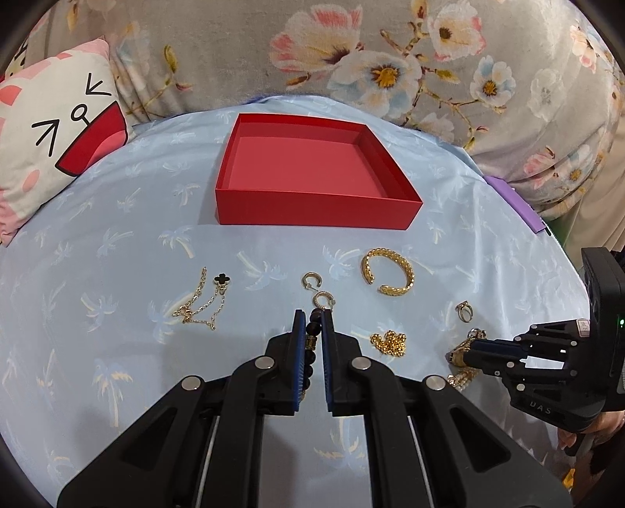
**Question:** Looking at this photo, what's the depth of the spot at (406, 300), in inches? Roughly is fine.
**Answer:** 9in

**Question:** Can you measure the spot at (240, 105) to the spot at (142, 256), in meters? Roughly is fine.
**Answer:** 0.43m

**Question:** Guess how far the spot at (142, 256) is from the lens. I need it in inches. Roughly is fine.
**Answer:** 8in

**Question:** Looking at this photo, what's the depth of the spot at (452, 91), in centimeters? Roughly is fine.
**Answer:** 43cm

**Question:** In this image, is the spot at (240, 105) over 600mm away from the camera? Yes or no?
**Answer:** no

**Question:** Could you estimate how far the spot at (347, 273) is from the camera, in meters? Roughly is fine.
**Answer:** 0.24m

